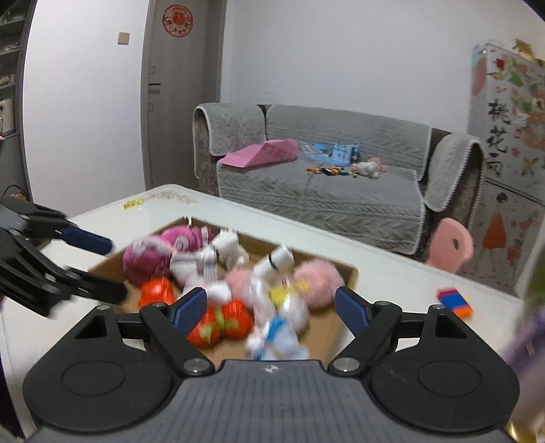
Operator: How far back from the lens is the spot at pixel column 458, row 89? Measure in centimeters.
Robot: It's roughly 108.5 cm from the lens.
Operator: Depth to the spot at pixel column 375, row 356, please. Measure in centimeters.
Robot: About 6.2 cm.
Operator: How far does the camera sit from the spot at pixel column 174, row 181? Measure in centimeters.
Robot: Maybe 198.1 cm.
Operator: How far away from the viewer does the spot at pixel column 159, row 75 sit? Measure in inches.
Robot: It's roughly 58.6 in from the lens.
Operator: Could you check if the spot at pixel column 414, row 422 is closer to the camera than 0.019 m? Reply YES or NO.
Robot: NO.
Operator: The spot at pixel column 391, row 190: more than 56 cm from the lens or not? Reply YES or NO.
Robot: YES.
